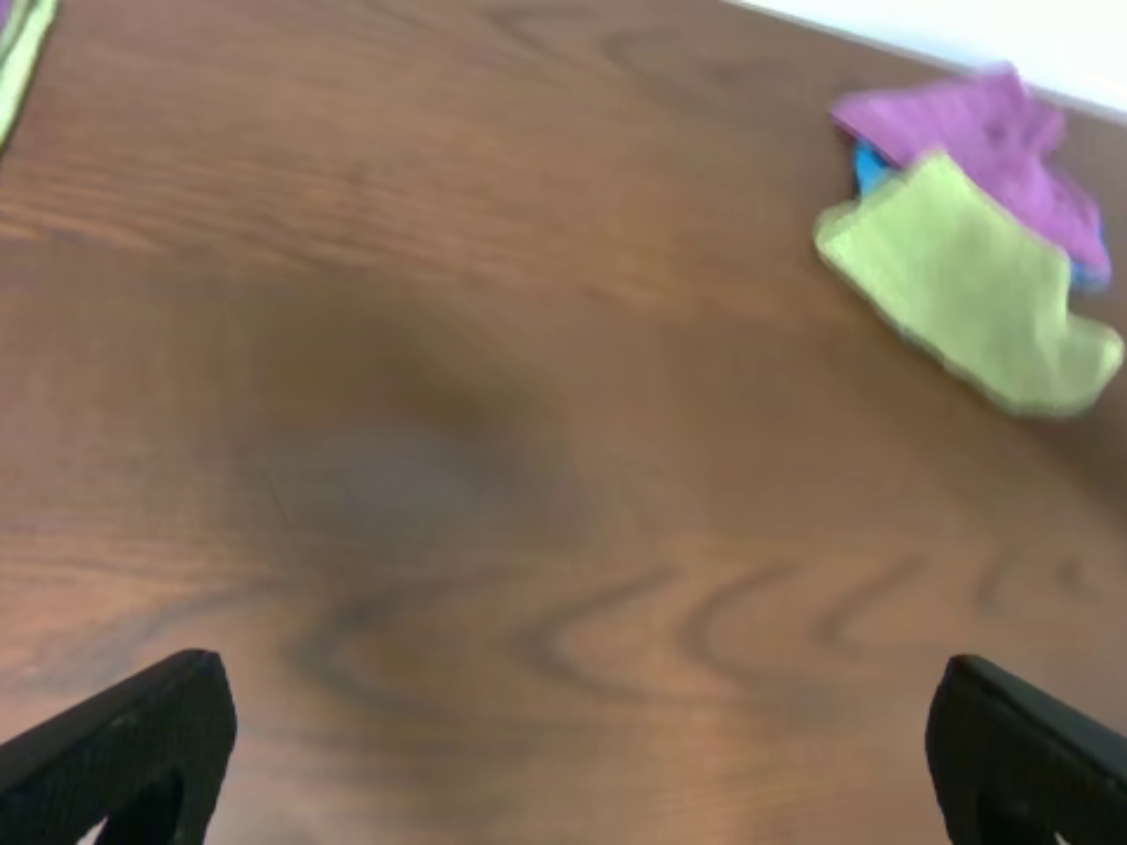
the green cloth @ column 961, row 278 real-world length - 0.250 m.
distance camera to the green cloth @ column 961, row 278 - 0.605 m.
